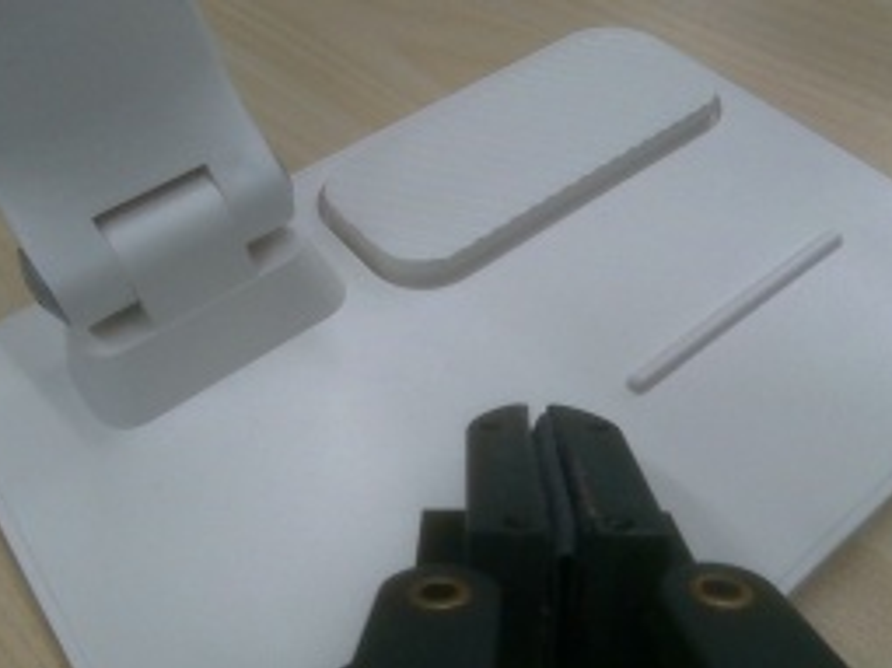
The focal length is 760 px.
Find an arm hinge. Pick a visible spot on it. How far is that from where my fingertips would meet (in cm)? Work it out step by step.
Where the fingertips would meet: at (527, 463), depth: about 11.2 cm
Arm hinge: at (162, 264), depth: about 11.3 cm
Ahead = object depth - fingertip depth = 11.3 - 11.2 = 0.1 cm
Right of the fingertips: about -5.4 cm
Down from the fingertips: about -3.0 cm
Total distance = sqrt(ahead^2 + right^2 + down^2) = sqrt(0.1^2 + (-5.4)^2 + (-3.0)^2) = 6.2 cm
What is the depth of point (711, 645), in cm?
6.1
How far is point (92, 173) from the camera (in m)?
0.105
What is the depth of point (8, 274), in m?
0.171
